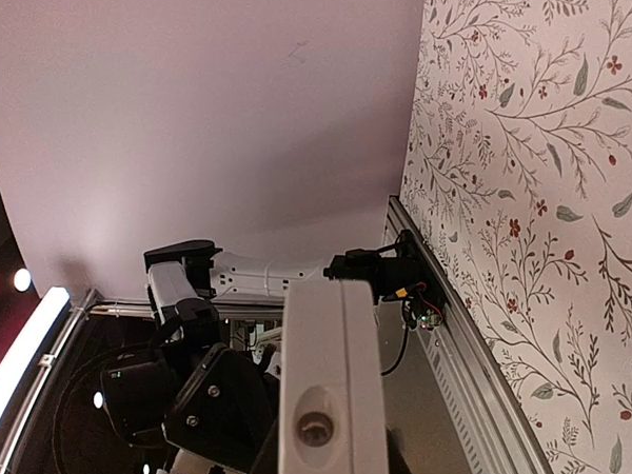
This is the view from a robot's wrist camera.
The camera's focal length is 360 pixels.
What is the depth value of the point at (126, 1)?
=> 0.49 meters
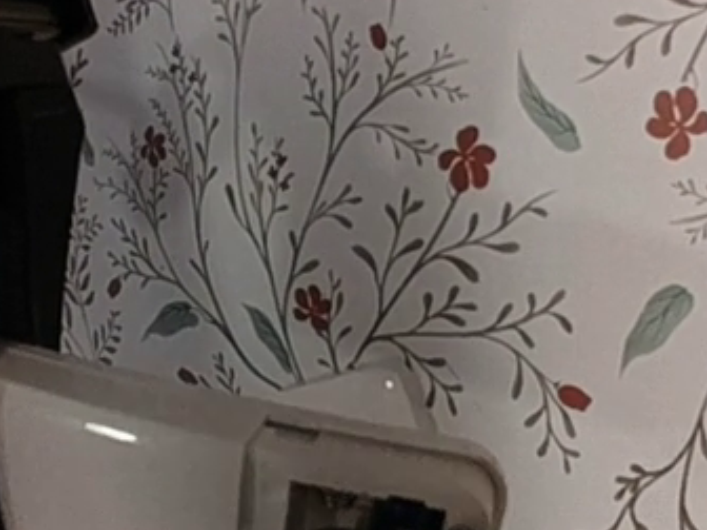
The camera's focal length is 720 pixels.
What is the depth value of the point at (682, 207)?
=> 0.19 meters
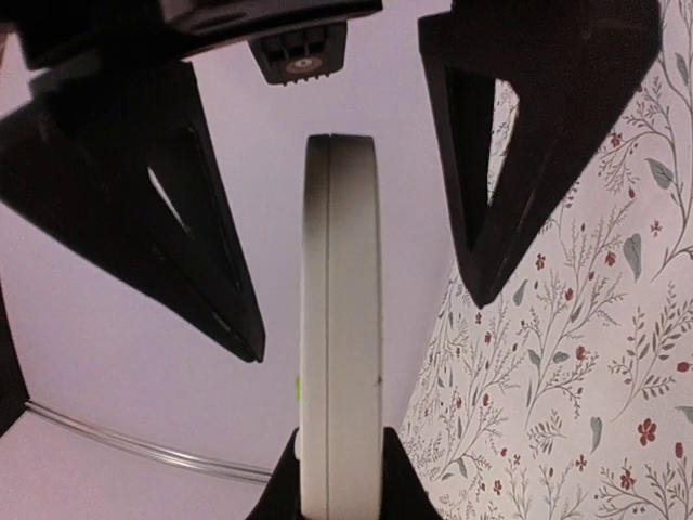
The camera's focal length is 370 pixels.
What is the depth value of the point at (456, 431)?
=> 0.44 meters
